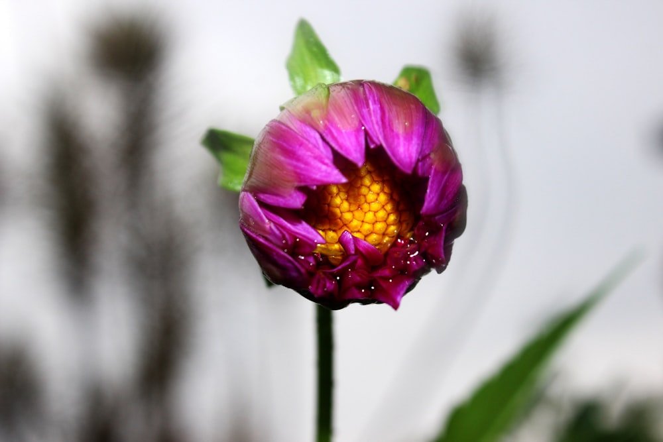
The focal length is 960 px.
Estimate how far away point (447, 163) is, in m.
0.12
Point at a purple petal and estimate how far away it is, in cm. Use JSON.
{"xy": [288, 165], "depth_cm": 12.1}
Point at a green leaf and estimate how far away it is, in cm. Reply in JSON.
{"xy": [309, 61], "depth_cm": 14.2}
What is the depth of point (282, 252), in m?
0.12
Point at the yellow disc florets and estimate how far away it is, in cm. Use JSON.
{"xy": [360, 209], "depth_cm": 12.2}
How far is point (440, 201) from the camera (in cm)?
11.8
